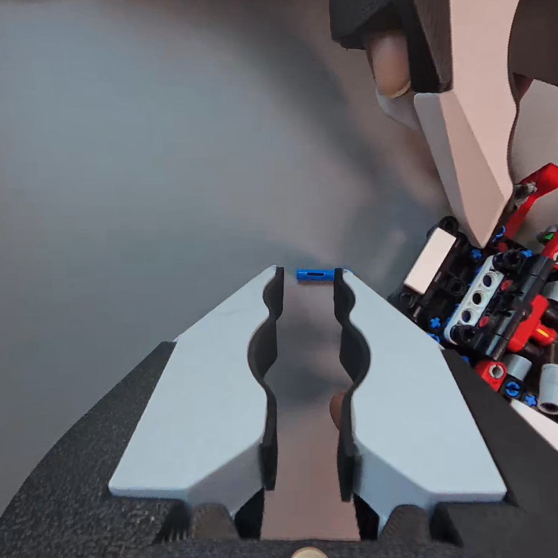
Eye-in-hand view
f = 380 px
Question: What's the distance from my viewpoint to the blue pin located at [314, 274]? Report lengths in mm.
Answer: That's 157 millimetres.

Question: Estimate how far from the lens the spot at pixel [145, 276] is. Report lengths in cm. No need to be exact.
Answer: The spot at pixel [145, 276] sits about 16 centimetres away.

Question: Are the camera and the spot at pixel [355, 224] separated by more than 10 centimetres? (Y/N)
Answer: Y

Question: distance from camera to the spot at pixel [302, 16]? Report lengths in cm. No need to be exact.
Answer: I'd say 17 centimetres.

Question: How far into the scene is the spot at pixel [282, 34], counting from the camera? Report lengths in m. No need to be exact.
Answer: It's 0.17 metres away.

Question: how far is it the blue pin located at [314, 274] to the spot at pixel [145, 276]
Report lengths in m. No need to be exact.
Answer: 0.07 metres

